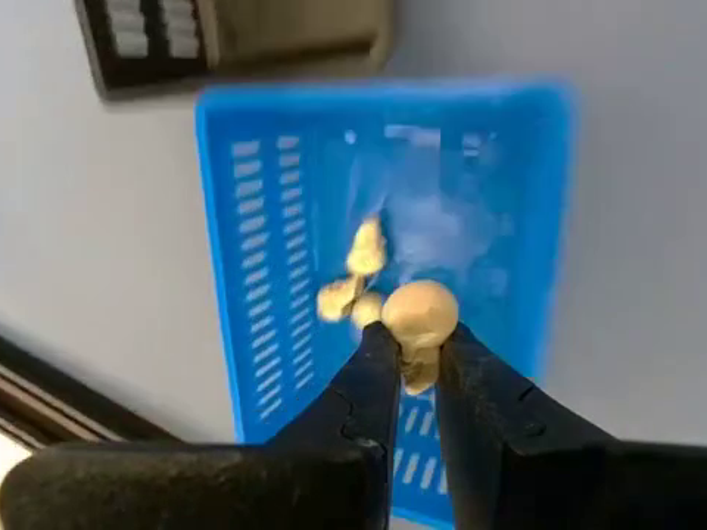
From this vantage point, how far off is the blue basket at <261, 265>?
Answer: roughly 19.6 cm
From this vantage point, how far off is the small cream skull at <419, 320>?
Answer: roughly 9.8 cm
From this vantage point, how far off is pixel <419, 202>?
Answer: roughly 19.7 cm
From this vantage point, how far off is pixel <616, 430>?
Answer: roughly 19.9 cm
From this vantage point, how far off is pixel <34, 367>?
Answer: roughly 33.7 cm
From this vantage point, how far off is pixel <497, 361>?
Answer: roughly 8.4 cm
